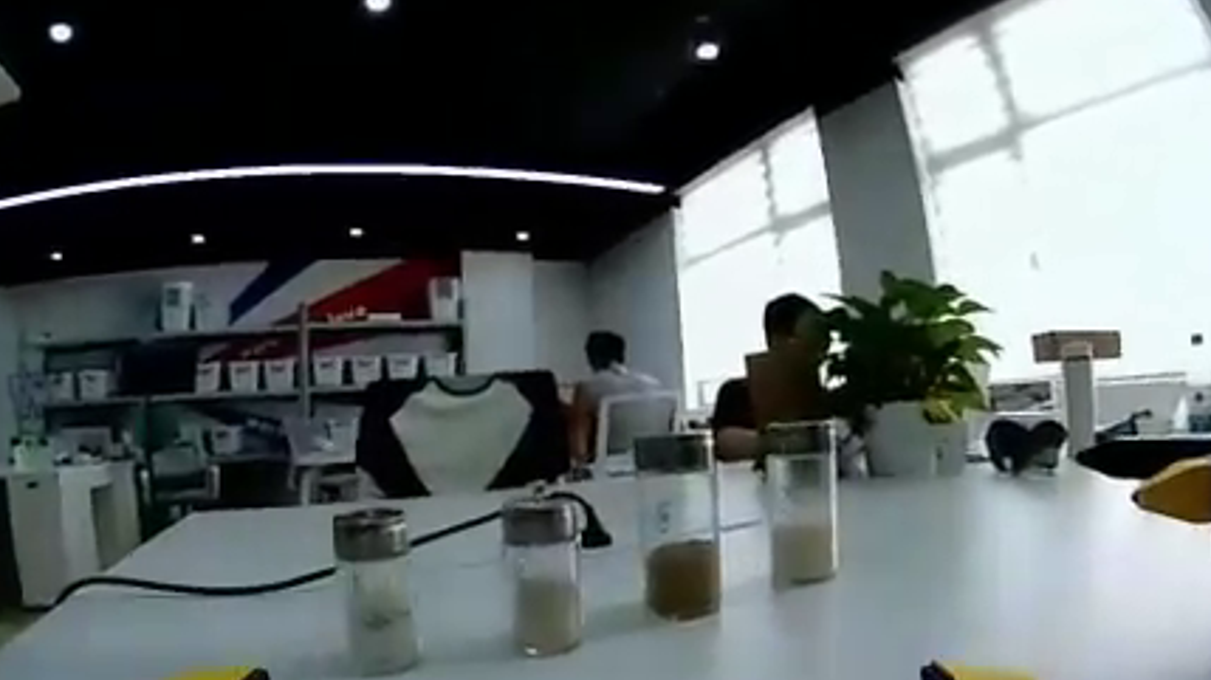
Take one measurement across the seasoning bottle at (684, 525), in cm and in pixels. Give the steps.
Physical size ≈ 5.1 cm
Endpoints: (640, 529), (719, 523)
Size in pixels = sqrt((719 - 640)^2 + (529 - 523)^2) = 79 px
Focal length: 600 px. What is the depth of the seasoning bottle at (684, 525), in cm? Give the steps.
Depth = focal length * physical size / size in pixels = 600 * 5.1 / 79 = 38.7 cm
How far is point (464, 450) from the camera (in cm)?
124.1
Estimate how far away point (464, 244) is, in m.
5.330
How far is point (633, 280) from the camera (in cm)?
513.9
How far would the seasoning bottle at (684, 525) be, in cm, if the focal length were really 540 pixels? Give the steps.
Depth = focal length * physical size / size in pixels = 540 * 5.1 / 79 = 34.9 cm
